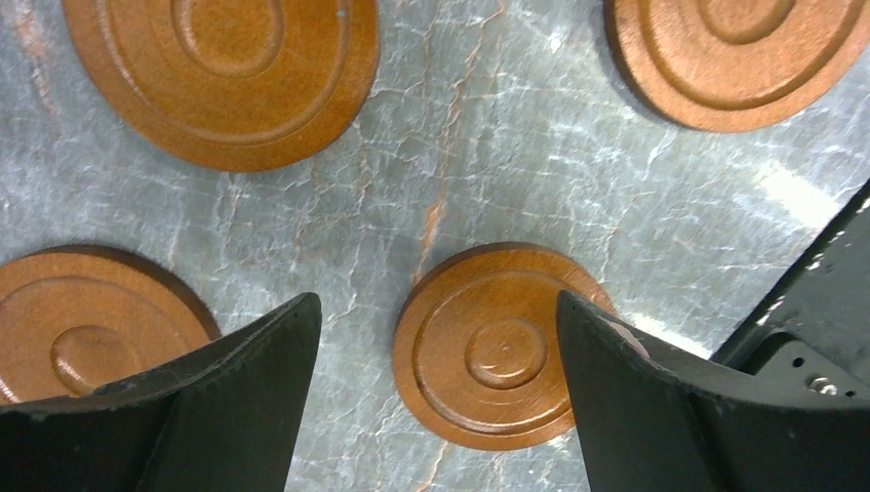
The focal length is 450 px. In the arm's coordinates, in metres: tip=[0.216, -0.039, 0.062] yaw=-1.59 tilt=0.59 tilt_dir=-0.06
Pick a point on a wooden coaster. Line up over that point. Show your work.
Wooden coaster: at (478, 373)
Spot straight below the gripper: (434, 252)
Error right in the picture: about 0.020 m
Error up in the picture: about -0.062 m
Picture right, in the arm's axes = (cos(yaw), sin(yaw)) = (cos(-1.59), sin(-1.59)) = (-0.019, -1.000)
Picture up, in the arm's axes = (-sin(yaw), cos(yaw)) = (1.000, -0.019)
Move = error right * picture right + error up * picture up = 0.020 * (-0.019, -1.000) + (-0.062) * (1.000, -0.019) = (-0.062, -0.019) m
Target = tip + move = (0.216, -0.039) + (-0.062, -0.019) = (0.154, -0.058) m
Distance to move = sqrt((-0.062)^2 + (-0.019)^2) = 0.065 m
Lined up before the move (within 0.02 m)? 0.065 >= 0.02, so no
